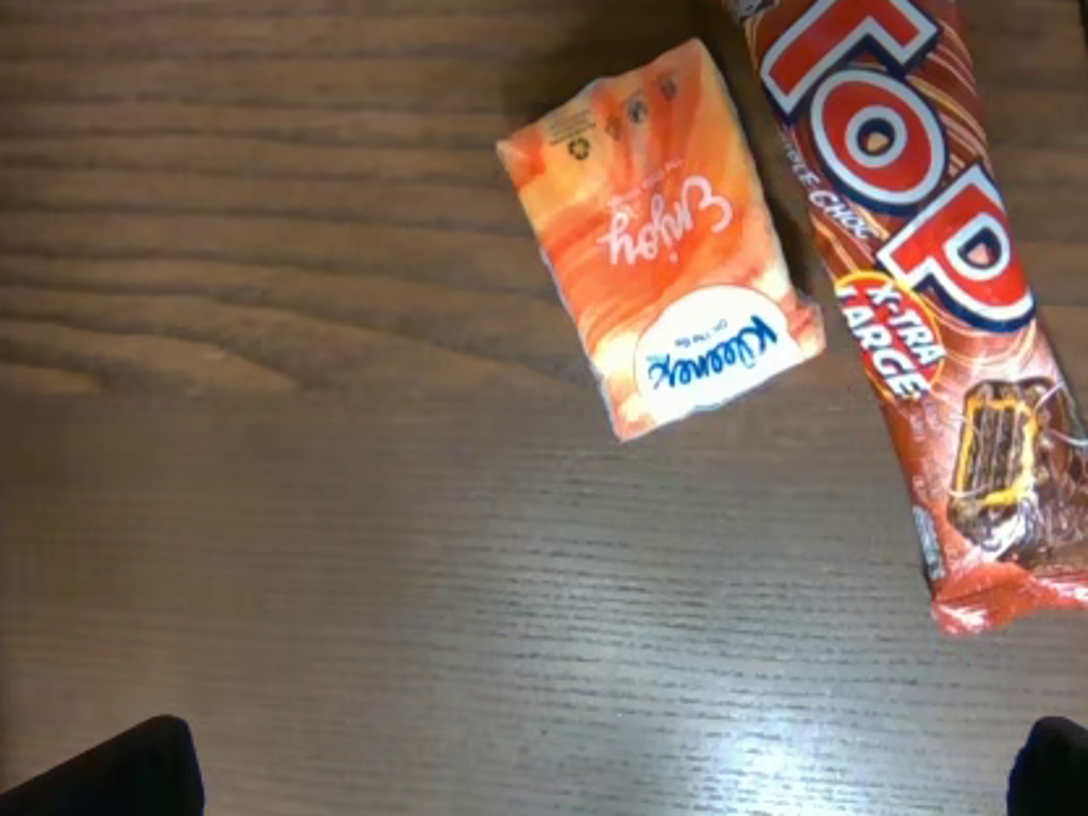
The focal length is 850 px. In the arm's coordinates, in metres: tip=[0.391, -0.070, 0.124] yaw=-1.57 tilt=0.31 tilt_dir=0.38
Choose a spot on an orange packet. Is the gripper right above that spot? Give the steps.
Orange packet: pixel (634, 176)
Spot straight below the gripper: (657, 510)
Offset right in the image ≈ -0.005 m
Offset up in the image ≈ 0.080 m
Image right, in the arm's axes = (cos(yaw), sin(yaw)) = (cos(-1.57), sin(-1.57)) = (0.001, -1.000)
Image up, in the arm's axes = (-sin(yaw), cos(yaw)) = (1.000, 0.001)
Move = offset right × image right + offset up × image up = -0.005 × (0.001, -1.000) + 0.080 × (1.000, 0.001) = (0.080, 0.005) m
New position = tip + move = (0.391, -0.070) + (0.080, 0.005) = (0.471, -0.065) m
Length of the move = √(0.080² + 0.005²) = 0.080 m
Lined up (within 0.02 m)? 0.080 ≥ 0.02, so no
